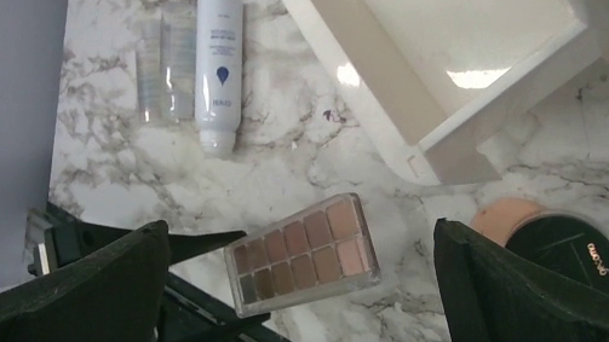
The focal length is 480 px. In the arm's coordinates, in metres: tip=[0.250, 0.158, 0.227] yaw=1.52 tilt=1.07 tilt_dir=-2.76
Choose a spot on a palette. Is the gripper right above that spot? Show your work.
Palette: pixel (314, 255)
Where the gripper would land: (503, 210)
Error right in the image ≈ -0.081 m
Error up in the image ≈ -0.024 m
Image right, in the arm's axes = (cos(yaw), sin(yaw)) = (cos(1.52), sin(1.52)) = (0.051, 0.999)
Image up, in the arm's axes = (-sin(yaw), cos(yaw)) = (-0.999, 0.051)
Move = error right × image right + error up × image up = -0.081 × (0.051, 0.999) + (-0.024) × (-0.999, 0.051) = (0.020, -0.082) m
New position = tip + move = (0.250, 0.158) + (0.020, -0.082) = (0.270, 0.076) m
Length of the move = √(0.020² + (-0.082)²) = 0.084 m
Lined up (within 0.02 m)? 0.084 ≥ 0.02, so no
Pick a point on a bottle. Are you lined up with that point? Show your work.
Bottle: pixel (219, 9)
Where the gripper would land: (503, 210)
Error right in the image ≈ -0.242 m
Error up in the image ≈ 0.187 m
Image right, in the arm's axes = (cos(yaw), sin(yaw)) = (cos(1.52), sin(1.52)) = (0.051, 0.999)
Image up, in the arm's axes = (-sin(yaw), cos(yaw)) = (-0.999, 0.051)
Move = error right × image right + error up × image up = -0.242 × (0.051, 0.999) + 0.187 × (-0.999, 0.051) = (-0.199, -0.232) m
New position = tip + move = (0.250, 0.158) + (-0.199, -0.232) = (0.051, -0.074) m
Length of the move = √((-0.199)² + (-0.232)²) = 0.306 m
Lined up (within 0.02 m)? 0.306 ≥ 0.02, so no
